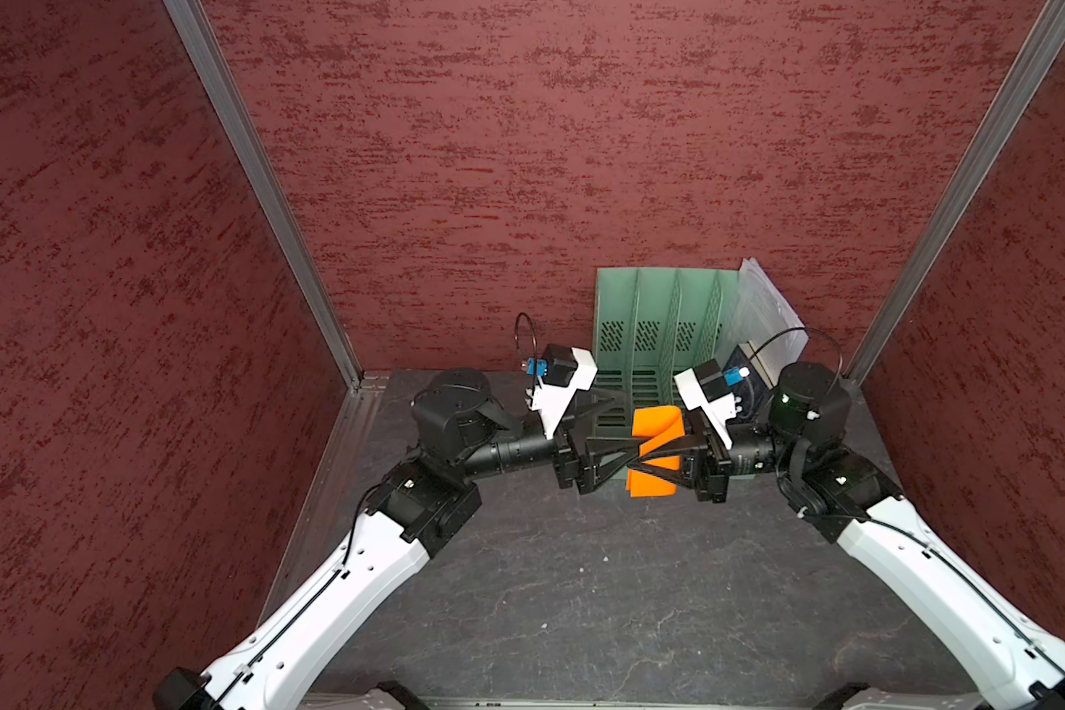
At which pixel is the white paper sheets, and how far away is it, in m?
(765, 321), 0.985 m
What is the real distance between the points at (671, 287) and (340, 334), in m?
0.73
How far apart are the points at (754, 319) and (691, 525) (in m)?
0.41
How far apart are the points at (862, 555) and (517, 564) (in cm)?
59.3
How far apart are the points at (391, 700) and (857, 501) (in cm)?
59.2
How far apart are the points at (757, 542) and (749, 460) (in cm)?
46.6
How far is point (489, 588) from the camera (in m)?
0.91
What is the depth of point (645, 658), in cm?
83.8
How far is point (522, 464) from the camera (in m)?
0.55
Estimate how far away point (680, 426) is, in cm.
55.5
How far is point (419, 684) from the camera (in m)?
0.81
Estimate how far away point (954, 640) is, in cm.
44.8
